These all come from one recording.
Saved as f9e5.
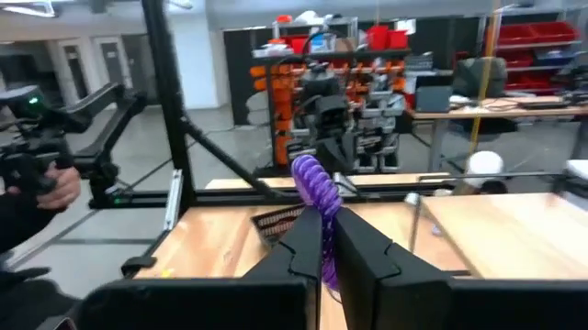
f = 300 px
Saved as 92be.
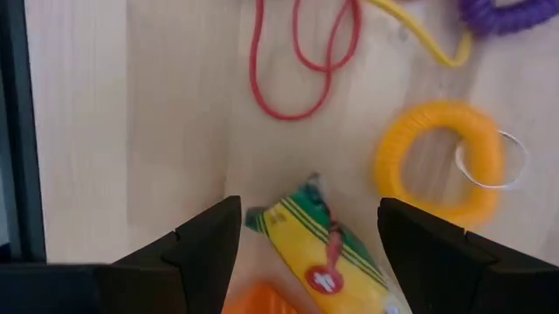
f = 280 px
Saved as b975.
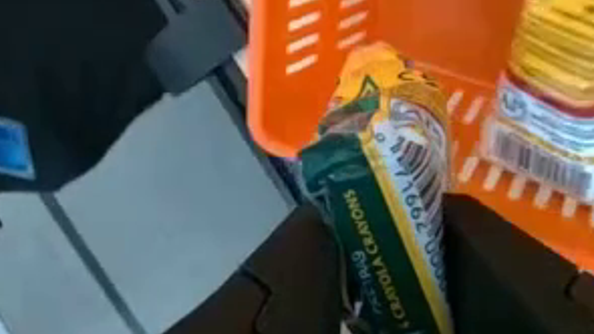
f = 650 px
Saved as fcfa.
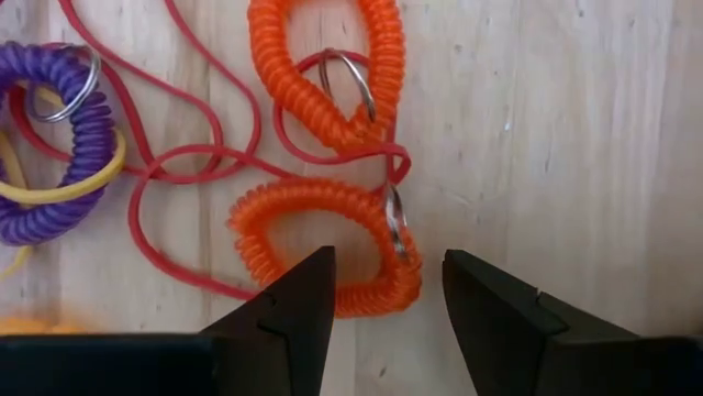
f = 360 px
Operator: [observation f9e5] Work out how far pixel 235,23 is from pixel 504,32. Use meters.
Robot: 3.37 meters
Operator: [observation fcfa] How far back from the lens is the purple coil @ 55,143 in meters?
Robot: 0.10 meters
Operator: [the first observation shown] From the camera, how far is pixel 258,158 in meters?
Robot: 2.99 meters
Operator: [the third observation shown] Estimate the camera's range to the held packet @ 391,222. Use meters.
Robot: 0.08 meters
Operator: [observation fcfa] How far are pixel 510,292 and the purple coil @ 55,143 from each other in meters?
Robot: 0.12 meters
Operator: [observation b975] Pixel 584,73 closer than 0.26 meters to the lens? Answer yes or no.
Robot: yes
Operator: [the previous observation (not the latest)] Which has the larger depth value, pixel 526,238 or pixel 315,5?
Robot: pixel 315,5
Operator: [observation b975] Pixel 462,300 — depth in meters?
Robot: 0.08 meters
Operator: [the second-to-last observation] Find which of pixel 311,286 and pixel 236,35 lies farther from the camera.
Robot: pixel 236,35
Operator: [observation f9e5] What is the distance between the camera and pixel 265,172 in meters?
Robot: 2.64 meters
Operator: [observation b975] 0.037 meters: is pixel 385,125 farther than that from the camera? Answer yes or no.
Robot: yes
